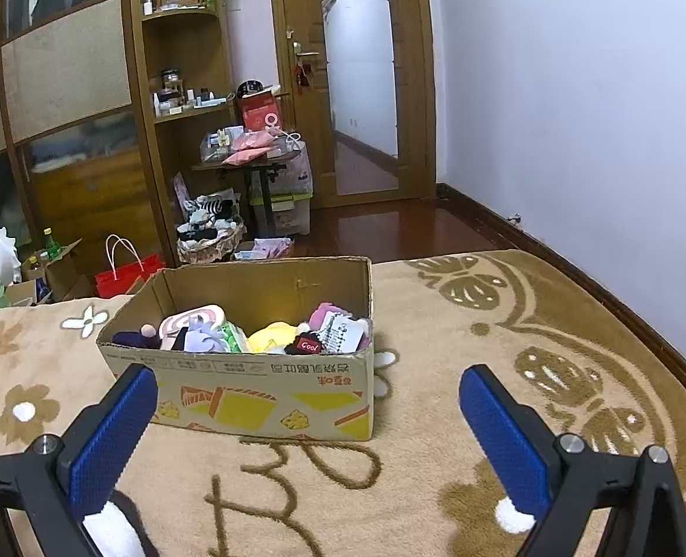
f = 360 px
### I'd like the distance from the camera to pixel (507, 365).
That's 35.7cm.

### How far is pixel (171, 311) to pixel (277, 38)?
178.7cm

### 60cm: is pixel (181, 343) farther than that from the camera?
nope

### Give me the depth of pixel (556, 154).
Roughly 120.5cm from the viewpoint.

